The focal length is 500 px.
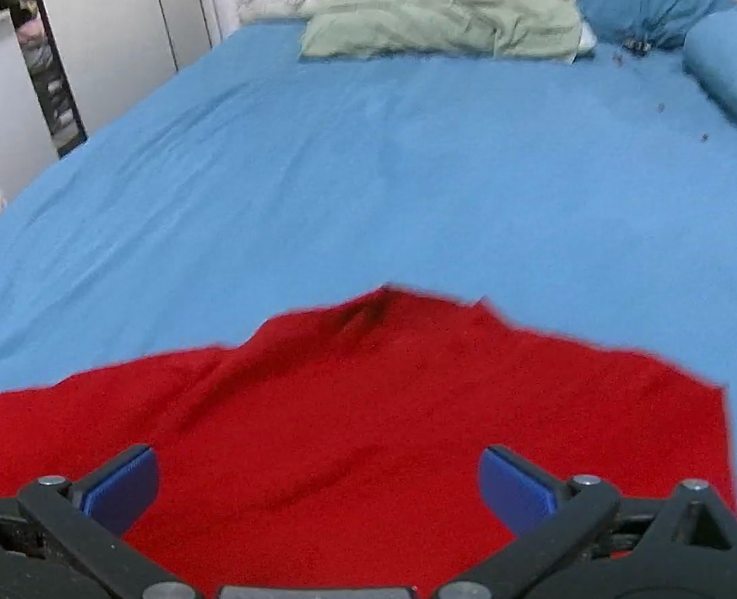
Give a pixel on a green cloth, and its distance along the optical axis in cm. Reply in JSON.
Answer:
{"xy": [443, 23], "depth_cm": 95.7}

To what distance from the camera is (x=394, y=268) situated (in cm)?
46.6

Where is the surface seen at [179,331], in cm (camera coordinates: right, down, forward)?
(-16.3, 2.6, 41.9)

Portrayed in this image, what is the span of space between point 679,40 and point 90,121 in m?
1.375

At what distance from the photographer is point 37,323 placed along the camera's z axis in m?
0.443

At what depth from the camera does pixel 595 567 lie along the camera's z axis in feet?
0.197

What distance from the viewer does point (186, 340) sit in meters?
0.410

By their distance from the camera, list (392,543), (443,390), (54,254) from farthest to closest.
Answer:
(54,254) → (443,390) → (392,543)

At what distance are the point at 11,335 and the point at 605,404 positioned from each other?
0.541 metres

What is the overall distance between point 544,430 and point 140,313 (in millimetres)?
362

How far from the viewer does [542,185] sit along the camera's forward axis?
1.902ft

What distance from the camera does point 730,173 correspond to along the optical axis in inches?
23.62

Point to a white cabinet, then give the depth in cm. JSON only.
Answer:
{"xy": [118, 17], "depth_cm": 104.1}

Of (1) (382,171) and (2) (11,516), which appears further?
(1) (382,171)

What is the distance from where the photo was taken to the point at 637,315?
1.292ft

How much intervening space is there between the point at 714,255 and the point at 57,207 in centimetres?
84.0

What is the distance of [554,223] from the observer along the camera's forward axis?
1.680 ft

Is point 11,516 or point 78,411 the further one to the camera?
point 78,411

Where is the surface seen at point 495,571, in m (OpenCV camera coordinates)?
(0.019, 0.038, 0.064)
